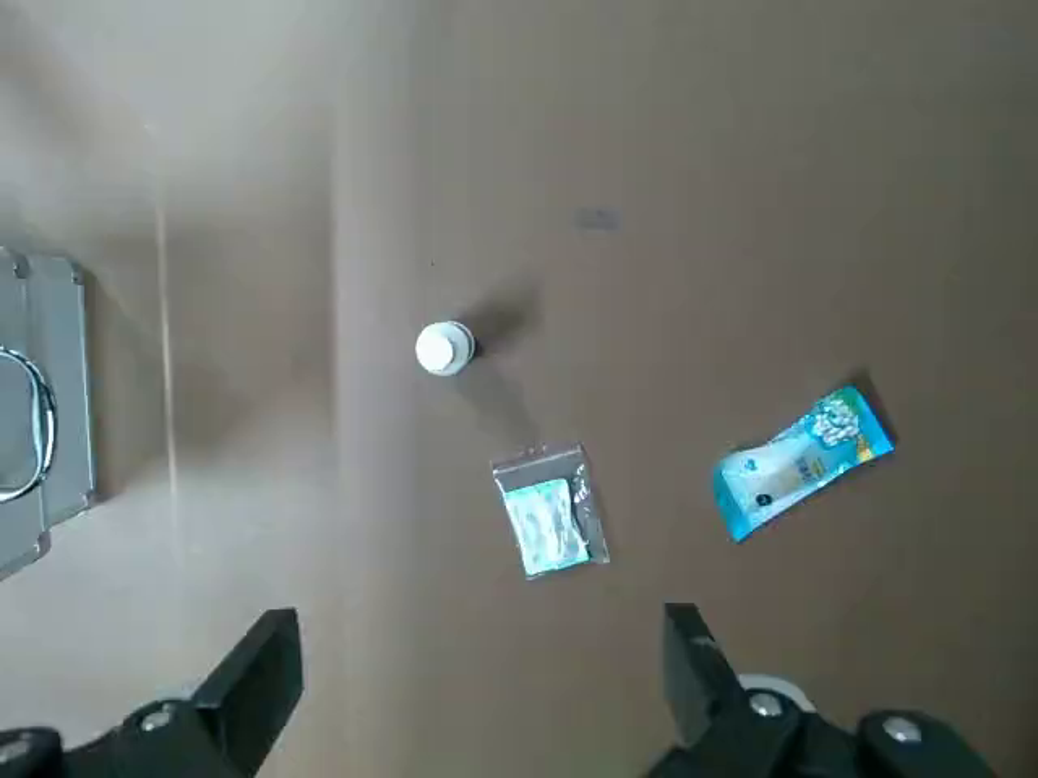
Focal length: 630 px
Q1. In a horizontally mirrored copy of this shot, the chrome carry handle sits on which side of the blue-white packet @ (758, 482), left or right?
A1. right

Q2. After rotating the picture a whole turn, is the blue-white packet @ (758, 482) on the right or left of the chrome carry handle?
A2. right

